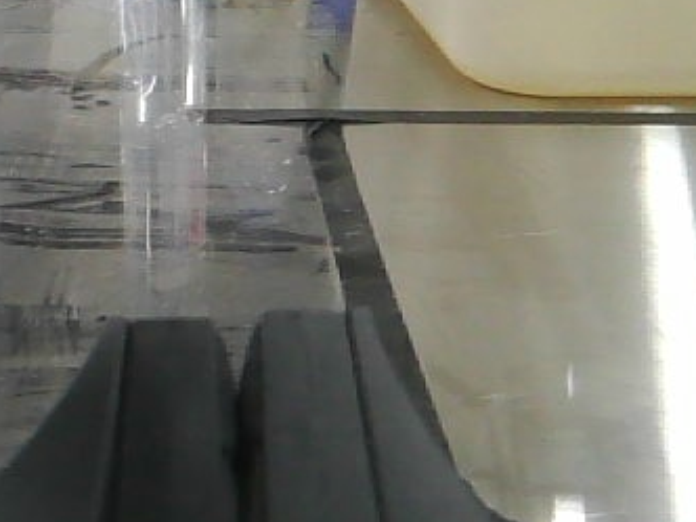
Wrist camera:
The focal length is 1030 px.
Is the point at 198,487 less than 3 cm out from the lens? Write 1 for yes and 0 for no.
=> 0
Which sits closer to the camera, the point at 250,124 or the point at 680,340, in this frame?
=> the point at 680,340
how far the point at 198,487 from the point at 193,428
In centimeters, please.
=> ~0.7 cm
